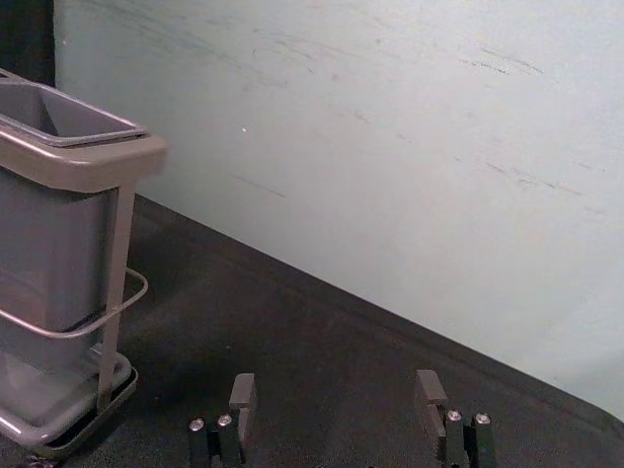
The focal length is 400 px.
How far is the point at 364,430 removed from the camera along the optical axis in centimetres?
28.2

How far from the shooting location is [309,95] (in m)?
0.661

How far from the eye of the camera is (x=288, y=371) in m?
0.305

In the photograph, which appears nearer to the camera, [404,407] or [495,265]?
[404,407]

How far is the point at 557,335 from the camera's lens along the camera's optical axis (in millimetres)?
667

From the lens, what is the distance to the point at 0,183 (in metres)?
0.149

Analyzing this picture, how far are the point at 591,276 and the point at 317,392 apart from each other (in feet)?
1.774

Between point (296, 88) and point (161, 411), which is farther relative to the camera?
point (296, 88)

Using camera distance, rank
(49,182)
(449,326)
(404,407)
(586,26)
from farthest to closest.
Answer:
1. (449,326)
2. (586,26)
3. (404,407)
4. (49,182)

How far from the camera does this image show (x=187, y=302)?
0.334m

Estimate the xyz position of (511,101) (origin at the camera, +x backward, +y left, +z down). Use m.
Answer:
(-0.577, -0.288, -0.191)

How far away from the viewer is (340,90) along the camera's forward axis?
2.114ft

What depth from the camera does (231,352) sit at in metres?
0.302

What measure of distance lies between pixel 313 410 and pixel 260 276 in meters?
0.153

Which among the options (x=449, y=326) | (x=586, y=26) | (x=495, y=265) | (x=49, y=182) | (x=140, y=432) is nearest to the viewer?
(x=49, y=182)

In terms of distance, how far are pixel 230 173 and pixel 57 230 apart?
2.021 feet

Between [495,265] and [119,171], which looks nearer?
[119,171]

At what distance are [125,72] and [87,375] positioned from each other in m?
0.692

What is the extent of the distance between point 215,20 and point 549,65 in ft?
1.698

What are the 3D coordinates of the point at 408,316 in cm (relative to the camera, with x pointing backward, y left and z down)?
(-74.1, -18.0, 15.4)

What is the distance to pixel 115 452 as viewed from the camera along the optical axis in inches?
8.41

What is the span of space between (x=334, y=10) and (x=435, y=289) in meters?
0.486

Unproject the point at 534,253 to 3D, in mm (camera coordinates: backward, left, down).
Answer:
(-636, -355, 32)
